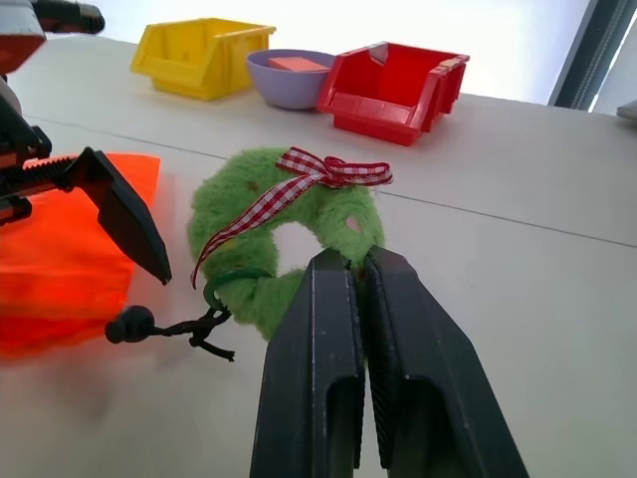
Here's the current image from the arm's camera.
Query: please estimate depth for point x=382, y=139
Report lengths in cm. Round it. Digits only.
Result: 45
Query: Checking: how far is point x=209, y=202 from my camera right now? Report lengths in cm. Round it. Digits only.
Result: 13
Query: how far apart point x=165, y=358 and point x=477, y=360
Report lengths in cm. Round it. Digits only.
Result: 17
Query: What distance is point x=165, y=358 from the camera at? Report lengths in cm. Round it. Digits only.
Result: 19
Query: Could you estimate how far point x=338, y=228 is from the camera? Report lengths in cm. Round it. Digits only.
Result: 10
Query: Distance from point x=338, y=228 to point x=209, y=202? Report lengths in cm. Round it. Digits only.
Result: 5
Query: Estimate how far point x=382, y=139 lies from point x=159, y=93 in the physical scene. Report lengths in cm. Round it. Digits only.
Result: 32
